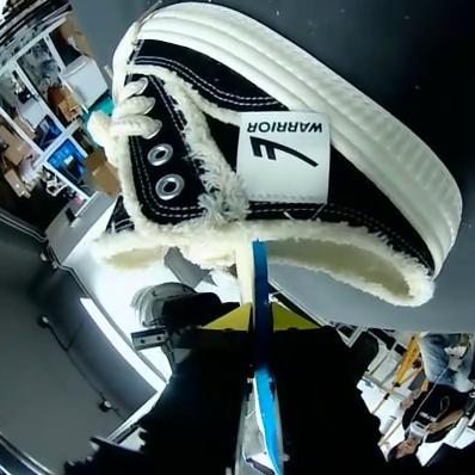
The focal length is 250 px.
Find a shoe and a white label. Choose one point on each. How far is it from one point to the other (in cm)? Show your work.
Shoe: pixel (214, 183), depth ≈ 8.6 cm
White label: pixel (283, 147), depth ≈ 8.6 cm
Gap across the image ≈ 2.7 cm
Depth gap = 8.6 - 8.6 = 0.0 cm
Straight-line distance = √(gap across the image² + depth gap²) = √(2.7² + 0.0²) = 2.7 cm
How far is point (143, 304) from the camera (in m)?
0.282
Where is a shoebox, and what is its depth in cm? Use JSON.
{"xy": [100, 174], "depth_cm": 168.1}
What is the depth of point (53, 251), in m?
2.818
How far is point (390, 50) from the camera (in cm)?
7.1
